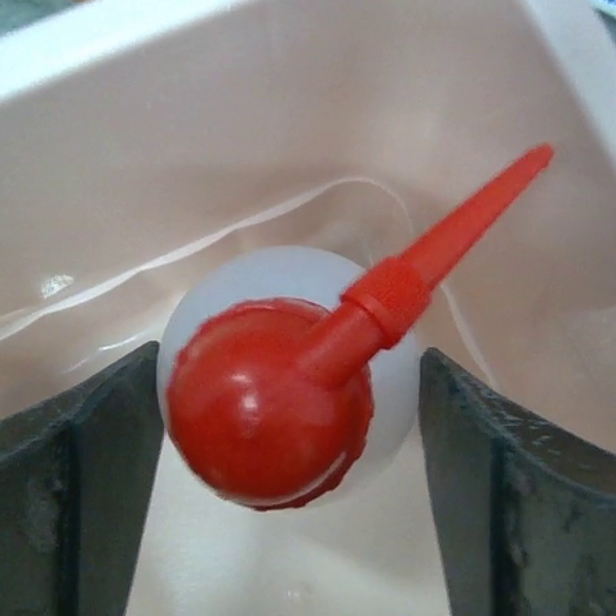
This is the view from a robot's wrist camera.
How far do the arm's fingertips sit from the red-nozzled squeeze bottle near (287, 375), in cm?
That's about 6.0 cm.
